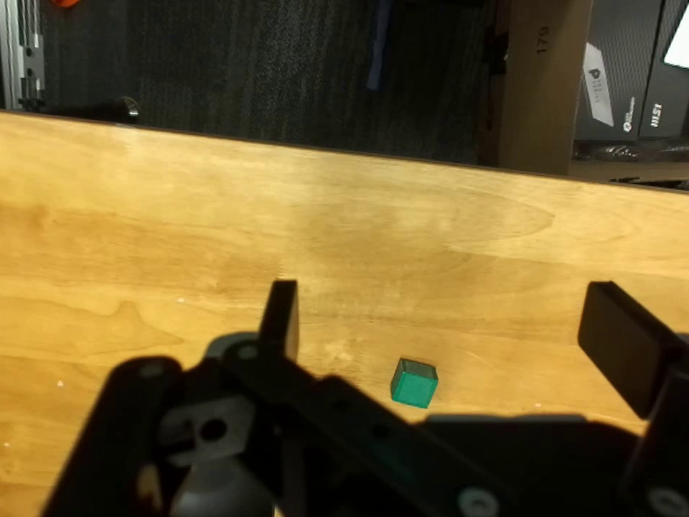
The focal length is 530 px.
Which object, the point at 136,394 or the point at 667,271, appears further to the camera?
the point at 667,271

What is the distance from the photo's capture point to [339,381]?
0.094 metres

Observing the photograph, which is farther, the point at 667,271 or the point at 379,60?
the point at 379,60

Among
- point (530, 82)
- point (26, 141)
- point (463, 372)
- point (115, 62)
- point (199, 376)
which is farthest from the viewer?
point (115, 62)

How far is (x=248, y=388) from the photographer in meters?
0.103

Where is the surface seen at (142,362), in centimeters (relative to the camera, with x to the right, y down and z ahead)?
(-4.0, 2.1, 10.5)

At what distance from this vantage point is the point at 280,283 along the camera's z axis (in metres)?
0.147

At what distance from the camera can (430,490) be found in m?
0.069

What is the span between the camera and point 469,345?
490 mm

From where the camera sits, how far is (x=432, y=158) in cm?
118.9

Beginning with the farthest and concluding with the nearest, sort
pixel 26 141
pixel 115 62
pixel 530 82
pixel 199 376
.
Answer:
pixel 115 62 → pixel 530 82 → pixel 26 141 → pixel 199 376

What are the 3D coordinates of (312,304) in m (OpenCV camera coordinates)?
(-0.029, 0.042, 0.481)

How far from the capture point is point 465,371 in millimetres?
499

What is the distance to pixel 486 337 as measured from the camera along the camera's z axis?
0.487m

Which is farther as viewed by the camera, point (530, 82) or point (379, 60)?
point (379, 60)

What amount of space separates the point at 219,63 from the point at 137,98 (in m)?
0.203

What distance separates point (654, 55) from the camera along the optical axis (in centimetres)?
95.0

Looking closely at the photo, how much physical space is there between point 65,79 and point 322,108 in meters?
0.567

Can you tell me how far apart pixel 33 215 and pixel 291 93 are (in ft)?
2.562

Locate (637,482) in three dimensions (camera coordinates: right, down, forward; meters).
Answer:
(0.040, 0.030, 0.071)

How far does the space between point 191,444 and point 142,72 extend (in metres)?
1.202

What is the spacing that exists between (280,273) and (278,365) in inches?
14.36

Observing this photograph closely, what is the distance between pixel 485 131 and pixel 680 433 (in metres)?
1.049
